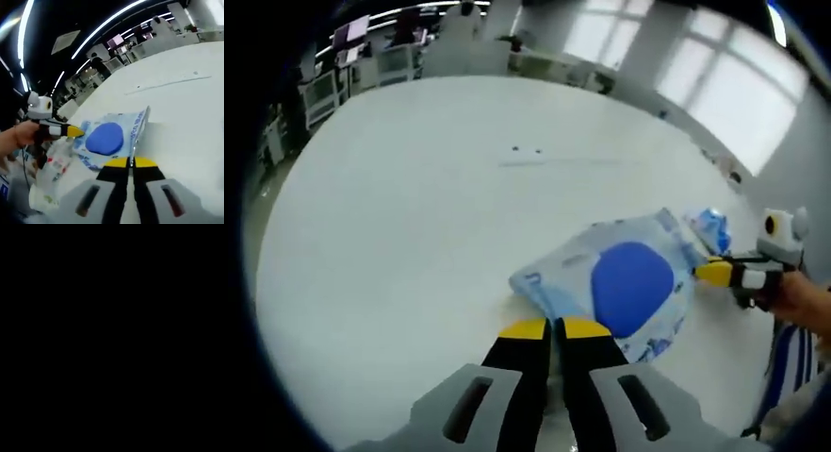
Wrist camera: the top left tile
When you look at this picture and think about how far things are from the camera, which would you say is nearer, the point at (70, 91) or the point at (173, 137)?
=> The point at (173, 137) sits closer.
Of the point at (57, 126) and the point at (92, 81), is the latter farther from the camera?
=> yep
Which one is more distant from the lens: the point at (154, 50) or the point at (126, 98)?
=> The point at (154, 50) is further.
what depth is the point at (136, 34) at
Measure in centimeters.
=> It's 222.8 cm away.
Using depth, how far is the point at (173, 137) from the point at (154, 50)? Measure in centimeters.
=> Roughly 113.8 cm.
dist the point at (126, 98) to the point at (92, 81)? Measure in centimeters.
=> They're about 455.7 cm apart.
